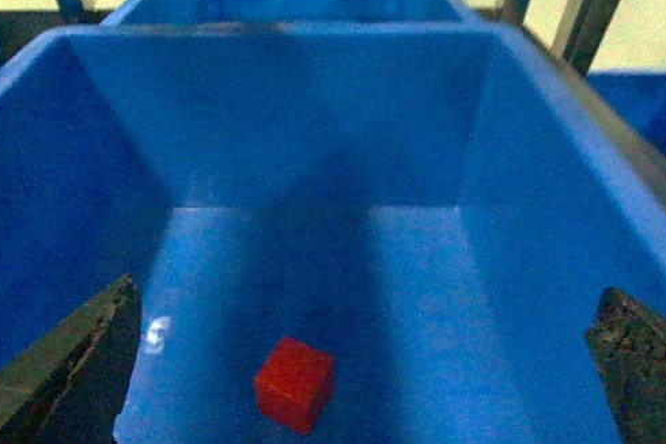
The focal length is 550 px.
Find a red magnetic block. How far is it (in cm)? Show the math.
Location: (295, 380)
Edge pixels: (275, 418), (313, 349)
Size in the image = sqrt((313 - 275)^2 + (418 - 349)^2) = 79 px
True size: about 4.7 cm
Depth = focal length * true size / size in the image = 550 * 4.7 / 79 = 32.7 cm
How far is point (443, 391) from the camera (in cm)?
35.3
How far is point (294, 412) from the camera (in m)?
0.32
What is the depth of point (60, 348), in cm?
7.7
